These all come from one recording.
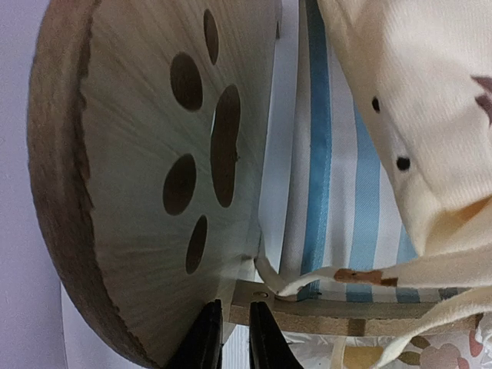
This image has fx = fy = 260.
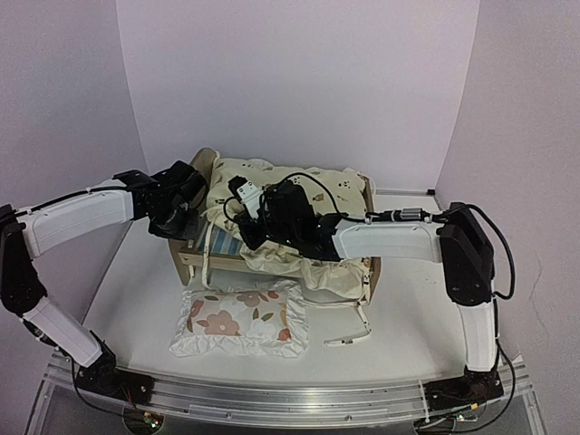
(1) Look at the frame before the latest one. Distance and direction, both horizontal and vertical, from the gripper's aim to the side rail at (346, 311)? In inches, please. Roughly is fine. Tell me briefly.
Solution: Translate 3 in to the right and 2 in down.
